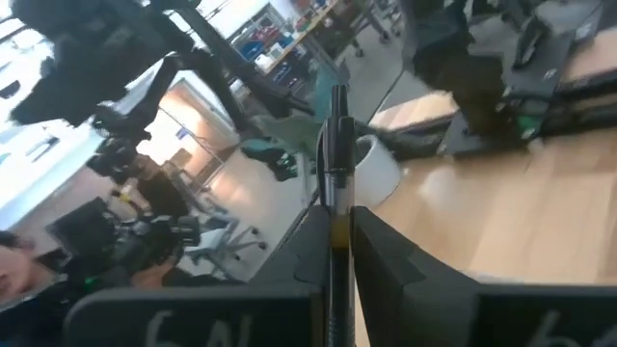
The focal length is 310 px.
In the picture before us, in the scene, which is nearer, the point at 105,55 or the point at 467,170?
the point at 105,55

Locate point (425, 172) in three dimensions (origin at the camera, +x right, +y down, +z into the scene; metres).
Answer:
(0.183, -0.001, 0.473)

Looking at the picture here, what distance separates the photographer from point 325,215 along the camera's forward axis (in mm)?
94

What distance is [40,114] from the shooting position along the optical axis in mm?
279

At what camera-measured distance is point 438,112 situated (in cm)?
56.1

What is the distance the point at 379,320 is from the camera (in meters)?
0.070

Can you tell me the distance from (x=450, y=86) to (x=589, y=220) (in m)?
0.187

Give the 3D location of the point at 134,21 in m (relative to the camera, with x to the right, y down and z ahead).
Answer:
(-0.158, -0.139, 0.284)

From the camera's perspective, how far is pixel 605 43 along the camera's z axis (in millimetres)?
391

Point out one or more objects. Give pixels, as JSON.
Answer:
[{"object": "silver band", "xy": [339, 180]}]

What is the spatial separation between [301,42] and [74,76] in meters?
4.071

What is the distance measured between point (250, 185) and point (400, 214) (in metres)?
3.250

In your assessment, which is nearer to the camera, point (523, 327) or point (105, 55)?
point (523, 327)

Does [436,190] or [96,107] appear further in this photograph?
[436,190]

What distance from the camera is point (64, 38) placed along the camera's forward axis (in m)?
0.285

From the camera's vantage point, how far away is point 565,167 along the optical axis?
31.0 centimetres

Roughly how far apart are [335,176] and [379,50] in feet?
15.331

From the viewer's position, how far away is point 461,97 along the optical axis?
0.375m
